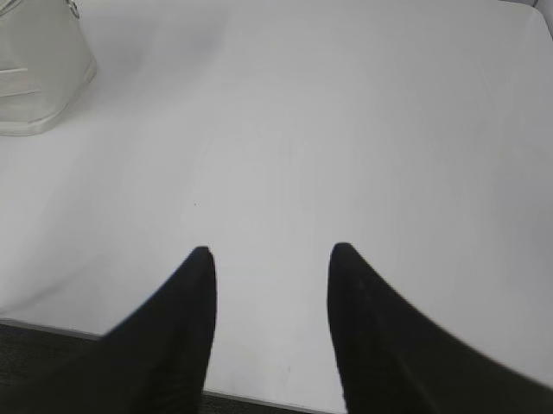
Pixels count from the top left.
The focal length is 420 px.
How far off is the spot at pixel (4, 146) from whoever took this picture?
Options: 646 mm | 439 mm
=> 439 mm
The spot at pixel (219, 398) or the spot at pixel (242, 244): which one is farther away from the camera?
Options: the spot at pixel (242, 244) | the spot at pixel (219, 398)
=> the spot at pixel (242, 244)
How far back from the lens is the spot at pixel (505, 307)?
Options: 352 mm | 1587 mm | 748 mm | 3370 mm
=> 352 mm
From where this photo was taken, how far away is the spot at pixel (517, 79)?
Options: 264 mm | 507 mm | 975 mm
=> 507 mm
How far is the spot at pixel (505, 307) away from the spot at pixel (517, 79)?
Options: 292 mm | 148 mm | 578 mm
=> 292 mm
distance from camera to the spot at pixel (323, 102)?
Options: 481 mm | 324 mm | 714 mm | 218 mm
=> 481 mm
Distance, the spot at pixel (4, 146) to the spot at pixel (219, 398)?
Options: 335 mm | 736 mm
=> 335 mm
